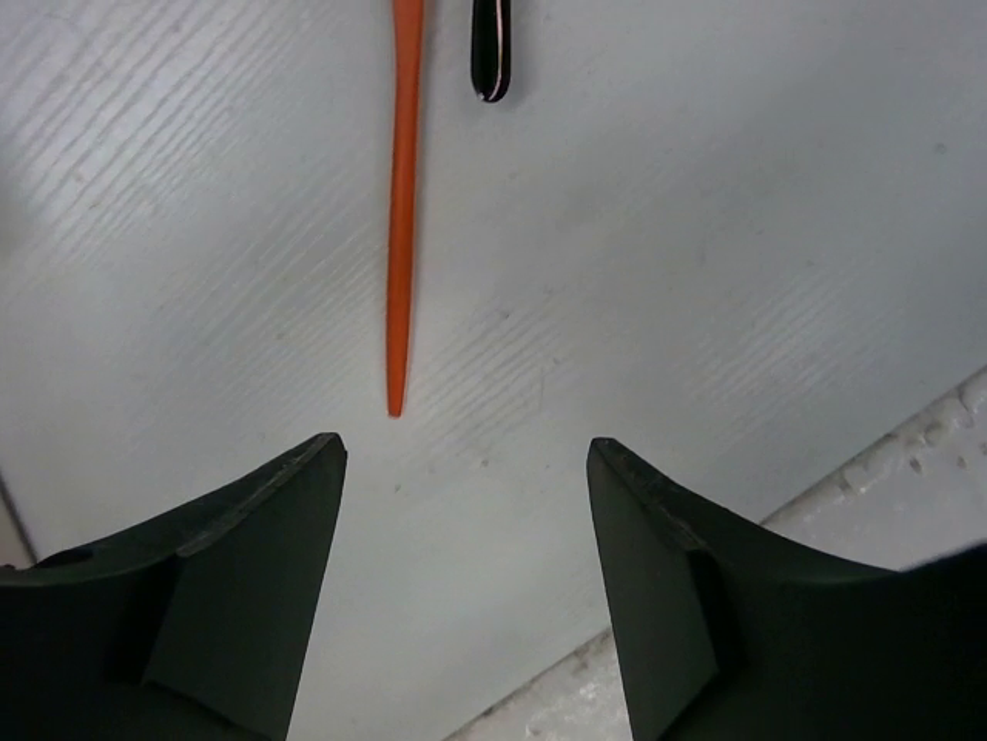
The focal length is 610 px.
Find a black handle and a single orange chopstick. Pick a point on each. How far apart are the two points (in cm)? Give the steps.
Black handle: at (489, 53), depth ≈ 16.5 cm
Single orange chopstick: at (404, 201), depth ≈ 18.8 cm
Difference in the image plane ≈ 4.3 cm
Depth difference = 18.8 - 16.5 = 2.3 cm
Distance = √(difference in the image plane² + depth difference²) = √(4.3² + 2.3²) = 4.9 cm
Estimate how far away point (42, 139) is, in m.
0.173
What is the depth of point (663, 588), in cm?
8.9
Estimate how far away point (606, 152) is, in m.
0.191
